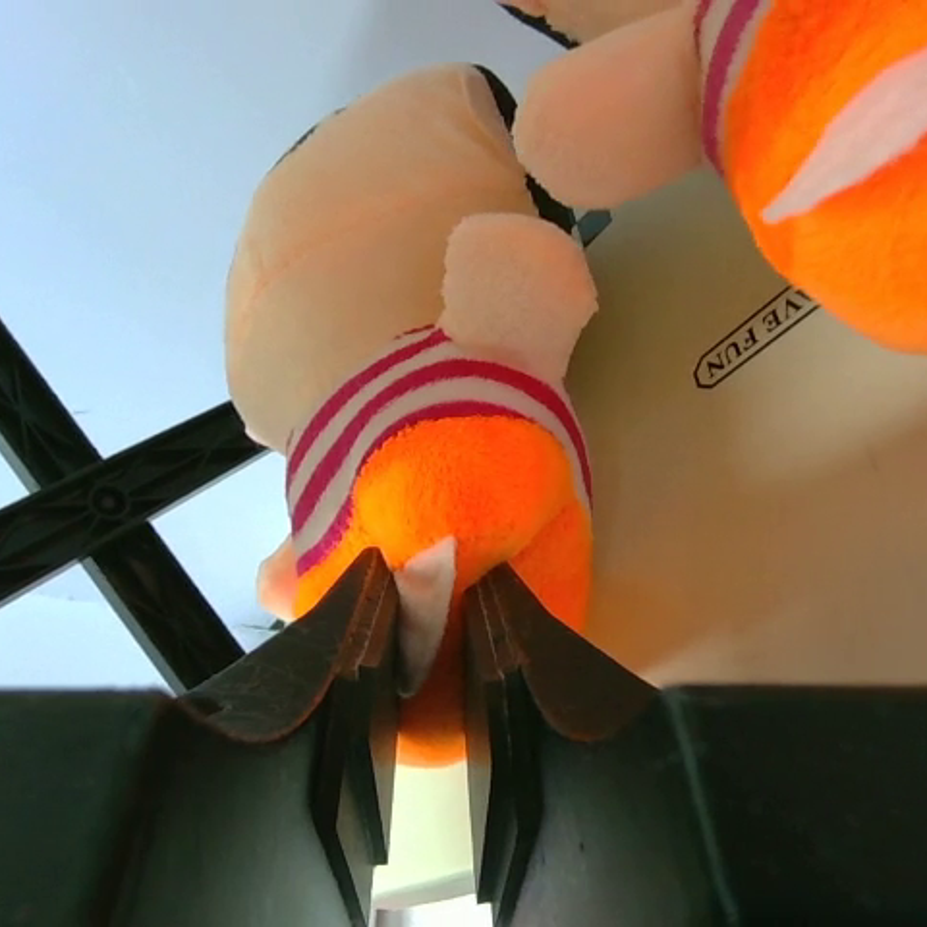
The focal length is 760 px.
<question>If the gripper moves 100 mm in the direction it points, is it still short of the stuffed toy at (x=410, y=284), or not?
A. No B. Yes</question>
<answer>A</answer>
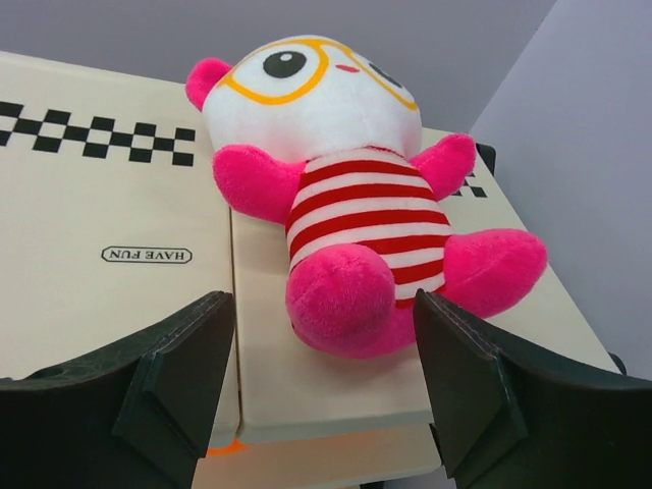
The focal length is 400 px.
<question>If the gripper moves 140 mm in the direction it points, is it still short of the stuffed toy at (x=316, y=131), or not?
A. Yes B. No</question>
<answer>B</answer>
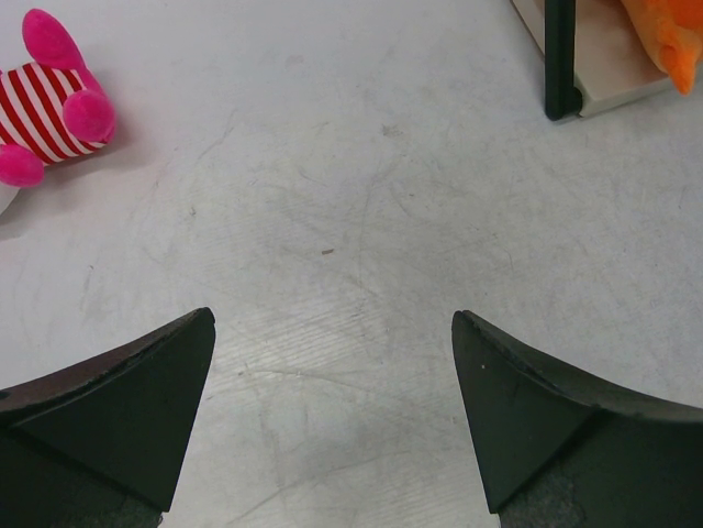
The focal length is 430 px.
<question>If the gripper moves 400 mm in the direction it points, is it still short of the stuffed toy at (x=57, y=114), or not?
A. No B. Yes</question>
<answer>A</answer>
